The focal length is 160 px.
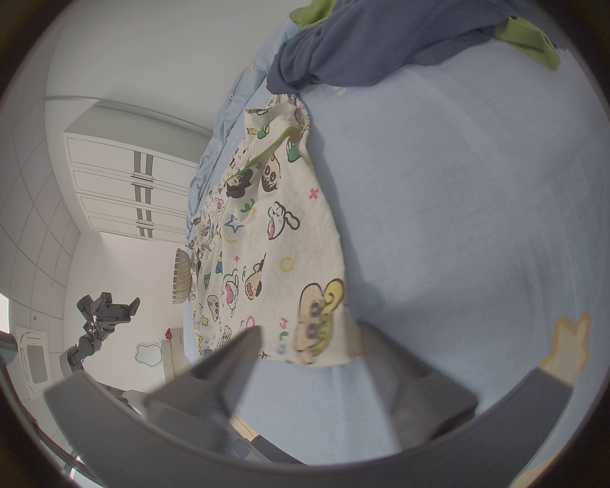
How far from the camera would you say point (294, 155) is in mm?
130

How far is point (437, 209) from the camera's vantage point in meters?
0.061

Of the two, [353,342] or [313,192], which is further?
[313,192]

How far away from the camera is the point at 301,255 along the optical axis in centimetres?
11.5

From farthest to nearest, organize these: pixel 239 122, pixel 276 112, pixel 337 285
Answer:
pixel 239 122 > pixel 276 112 > pixel 337 285

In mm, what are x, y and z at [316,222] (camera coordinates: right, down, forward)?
(8, -14, 110)

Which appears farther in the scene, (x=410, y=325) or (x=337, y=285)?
(x=337, y=285)

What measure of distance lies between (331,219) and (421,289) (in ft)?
0.209

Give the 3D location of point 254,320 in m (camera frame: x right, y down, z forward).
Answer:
(-0.051, 0.076, 0.152)

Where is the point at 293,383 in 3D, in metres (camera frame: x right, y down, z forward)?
(-0.009, 0.109, 0.106)

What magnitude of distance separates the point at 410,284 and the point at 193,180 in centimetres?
126.4

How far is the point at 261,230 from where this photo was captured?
0.567 ft

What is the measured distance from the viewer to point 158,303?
6.821 feet

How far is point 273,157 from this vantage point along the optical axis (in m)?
0.167

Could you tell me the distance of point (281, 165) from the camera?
161mm

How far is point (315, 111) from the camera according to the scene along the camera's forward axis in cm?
14.6

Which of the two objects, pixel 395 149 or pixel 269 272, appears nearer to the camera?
pixel 395 149

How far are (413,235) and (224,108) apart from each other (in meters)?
0.927

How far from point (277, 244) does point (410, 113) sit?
0.129 meters

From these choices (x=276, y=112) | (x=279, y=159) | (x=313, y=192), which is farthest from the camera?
(x=276, y=112)

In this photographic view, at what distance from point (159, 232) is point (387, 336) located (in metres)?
2.685

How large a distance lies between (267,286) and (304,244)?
5.1cm

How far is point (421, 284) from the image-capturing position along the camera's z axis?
0.061 metres
